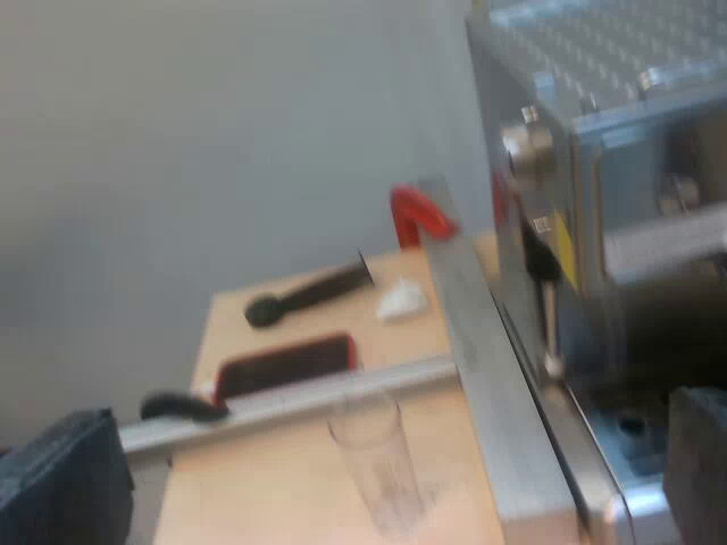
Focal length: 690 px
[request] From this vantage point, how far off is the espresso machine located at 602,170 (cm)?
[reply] around 32.5 cm
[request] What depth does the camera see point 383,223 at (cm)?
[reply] around 96.0 cm
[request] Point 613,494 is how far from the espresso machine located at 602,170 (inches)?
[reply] around 9.3 in
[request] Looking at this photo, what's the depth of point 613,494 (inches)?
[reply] around 17.9 in
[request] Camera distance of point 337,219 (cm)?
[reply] around 96.5 cm
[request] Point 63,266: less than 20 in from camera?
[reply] no
